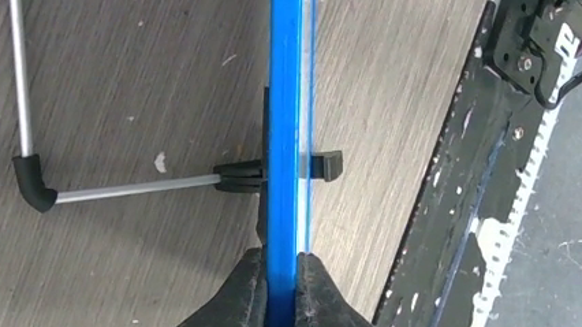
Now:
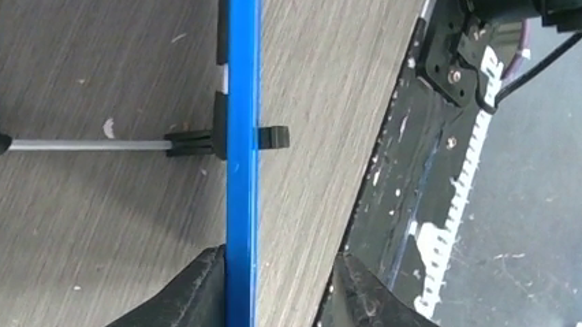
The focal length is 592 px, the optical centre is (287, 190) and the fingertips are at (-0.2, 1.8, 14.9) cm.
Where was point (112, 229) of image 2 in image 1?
[166, 266]
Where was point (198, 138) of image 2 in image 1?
[248, 167]
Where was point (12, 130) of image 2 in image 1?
[62, 180]
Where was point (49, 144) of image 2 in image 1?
[97, 192]
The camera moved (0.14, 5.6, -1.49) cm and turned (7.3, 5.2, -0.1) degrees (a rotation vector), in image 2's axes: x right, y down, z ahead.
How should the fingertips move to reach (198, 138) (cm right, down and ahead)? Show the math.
In image 1: (248, 167)
Lens distortion: small
Corrected for the turn = (248, 167) rotated by (-7.3, -5.2, 0.1) degrees = (193, 243)
Shift in y = 243 - 138 = 105 px
Pixels from centre = 243 - 190 = 53 px
Depth = (focal length · move down - pixels from centre · move ahead) / shift = (592 · 5.6 - 53 · (-1.49)) / 105 = (3315.2 - (-78.97)) / 105 = 3394.17 / 105 = 32.3 cm
Right of the camera = (x - centre x) · depth / focal length = (198 - 287) · 32.3 / 592 = -4.9 cm
Down from the camera = (y - centre y) · depth / focal length = (138 - 190) · 32.3 / 592 = -2.8 cm
Offset = (right, down, depth) - fingertips = (-4.9, -2.8, 32.3) - (-0.2, 1.8, 14.9) = (-4.7, -4.6, 17.4) cm
Between the fingers? no
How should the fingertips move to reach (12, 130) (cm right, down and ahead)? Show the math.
In image 1: (62, 180)
Lens distortion: small
Corrected for the turn = (62, 180) rotated by (-7.3, -5.2, 0.1) degrees = (-4, 256)
Shift in y = 256 - 130 = 126 px
Pixels from centre = 256 - 190 = 66 px
Depth = (focal length · move down - pixels from centre · move ahead) / shift = (592 · 5.6 - 66 · (-1.49)) / 126 = (3315.2 - (-98.34)) / 126 = 3413.54 / 126 = 27.1 cm
Right of the camera = (x - centre x) · depth / focal length = (12 - 287) · 27.1 / 592 = -12.6 cm
Down from the camera = (y - centre y) · depth / focal length = (130 - 190) · 27.1 / 592 = -2.7 cm
Offset = (right, down, depth) - fingertips = (-12.6, -2.7, 27.1) - (-0.2, 1.8, 14.9) = (-12.4, -4.5, 12.2) cm
Between the fingers? no
